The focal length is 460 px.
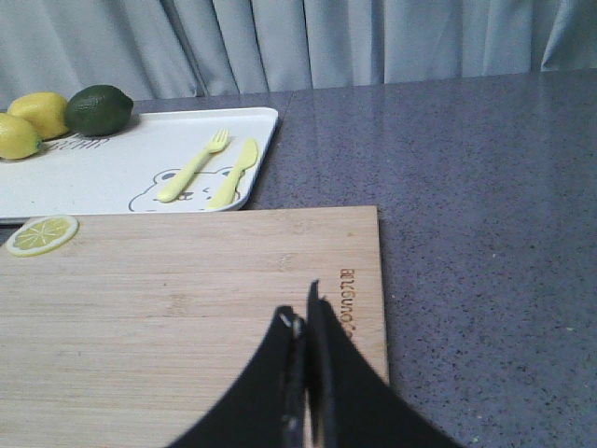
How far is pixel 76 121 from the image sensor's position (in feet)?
1.998

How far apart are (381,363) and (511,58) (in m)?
0.573

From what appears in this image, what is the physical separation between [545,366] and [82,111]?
22.84 inches

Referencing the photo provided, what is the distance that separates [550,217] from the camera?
0.384 m

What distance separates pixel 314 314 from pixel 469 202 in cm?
34.8

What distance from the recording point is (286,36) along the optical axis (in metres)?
0.681

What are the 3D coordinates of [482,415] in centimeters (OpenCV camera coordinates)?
(10.0, 10.8, 24.8)

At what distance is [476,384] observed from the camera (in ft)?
0.866

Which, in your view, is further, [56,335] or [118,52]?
[118,52]

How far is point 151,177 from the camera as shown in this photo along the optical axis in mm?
518

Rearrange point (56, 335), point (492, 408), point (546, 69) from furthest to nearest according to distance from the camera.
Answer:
point (546, 69), point (56, 335), point (492, 408)

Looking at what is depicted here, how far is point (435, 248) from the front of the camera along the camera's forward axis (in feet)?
1.201

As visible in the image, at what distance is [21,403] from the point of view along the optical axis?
0.879 feet

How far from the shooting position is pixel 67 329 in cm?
31.3

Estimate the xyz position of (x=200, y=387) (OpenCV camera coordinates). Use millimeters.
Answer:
(-54, 99, 263)

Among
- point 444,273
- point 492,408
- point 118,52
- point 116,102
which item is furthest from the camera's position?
point 118,52

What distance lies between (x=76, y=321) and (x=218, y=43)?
509 millimetres

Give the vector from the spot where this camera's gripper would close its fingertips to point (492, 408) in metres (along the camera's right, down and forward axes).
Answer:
(0.103, 0.073, 0.134)

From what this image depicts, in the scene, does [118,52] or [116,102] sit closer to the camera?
[116,102]

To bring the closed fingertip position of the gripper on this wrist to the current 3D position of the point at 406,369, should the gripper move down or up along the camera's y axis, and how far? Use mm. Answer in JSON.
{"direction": "down", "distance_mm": 61}

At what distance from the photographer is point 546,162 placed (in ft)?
1.507

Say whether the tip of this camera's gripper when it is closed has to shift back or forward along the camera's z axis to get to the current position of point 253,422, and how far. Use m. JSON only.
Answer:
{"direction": "back", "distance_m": 0.049}

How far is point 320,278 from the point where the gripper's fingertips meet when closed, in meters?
0.212

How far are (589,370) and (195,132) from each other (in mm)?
507

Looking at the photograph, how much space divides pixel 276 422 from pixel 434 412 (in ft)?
0.708

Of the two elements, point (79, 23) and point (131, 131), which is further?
point (79, 23)

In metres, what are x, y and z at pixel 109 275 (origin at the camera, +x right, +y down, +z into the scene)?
(-0.144, 0.048, 0.357)
